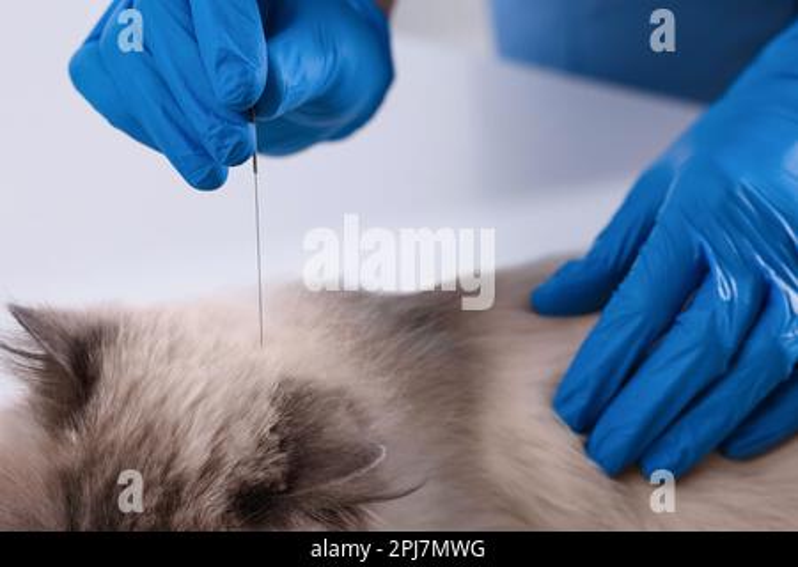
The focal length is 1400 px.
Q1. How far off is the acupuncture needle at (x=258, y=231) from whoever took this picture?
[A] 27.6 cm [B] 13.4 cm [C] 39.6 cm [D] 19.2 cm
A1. C

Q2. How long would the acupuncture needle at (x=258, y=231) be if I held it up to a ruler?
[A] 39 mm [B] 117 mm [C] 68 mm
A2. C

